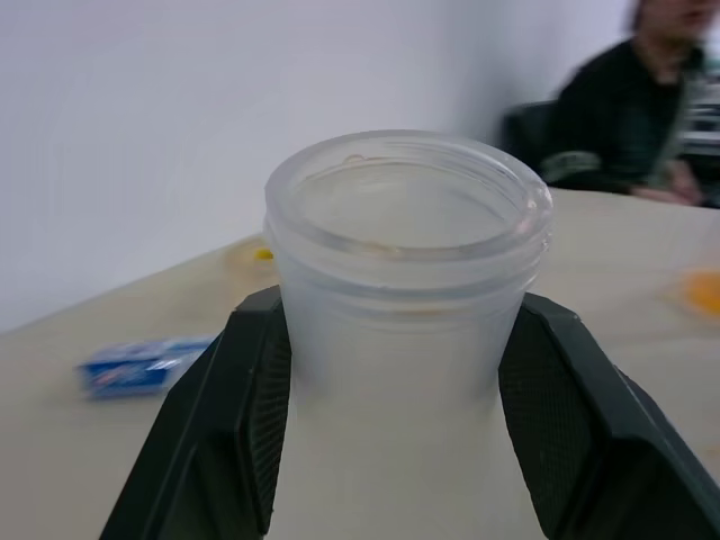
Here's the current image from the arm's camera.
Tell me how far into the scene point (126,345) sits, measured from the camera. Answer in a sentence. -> The camera is separated from point (126,345) by 0.359 metres.
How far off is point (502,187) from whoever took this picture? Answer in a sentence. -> The camera is separated from point (502,187) by 0.081 metres.
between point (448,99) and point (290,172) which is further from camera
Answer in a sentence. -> Seen from the camera, of point (448,99) and point (290,172) the further one is point (448,99).
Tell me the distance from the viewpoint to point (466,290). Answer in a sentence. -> The range from the camera to point (466,290) is 0.065 metres.
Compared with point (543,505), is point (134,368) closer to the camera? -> Nope.
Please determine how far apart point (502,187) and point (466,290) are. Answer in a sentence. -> Point (502,187) and point (466,290) sit about 0.026 metres from each other.
